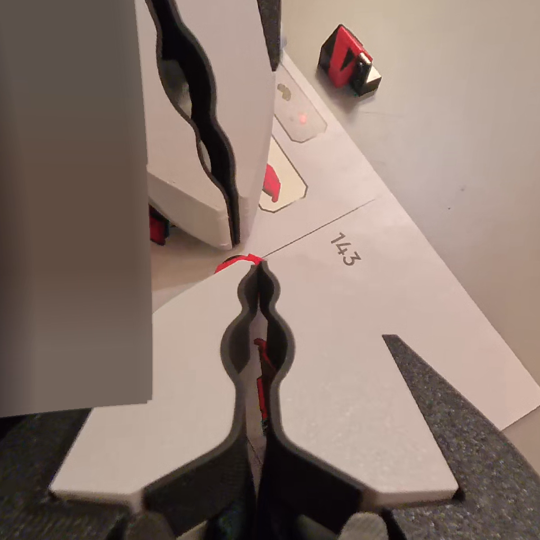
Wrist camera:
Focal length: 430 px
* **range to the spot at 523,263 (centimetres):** 16.1
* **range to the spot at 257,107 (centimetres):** 13.8
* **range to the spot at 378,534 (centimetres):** 5.7
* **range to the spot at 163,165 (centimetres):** 12.5
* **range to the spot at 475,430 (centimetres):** 7.4
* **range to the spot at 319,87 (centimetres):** 18.7
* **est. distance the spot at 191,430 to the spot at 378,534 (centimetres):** 3.3
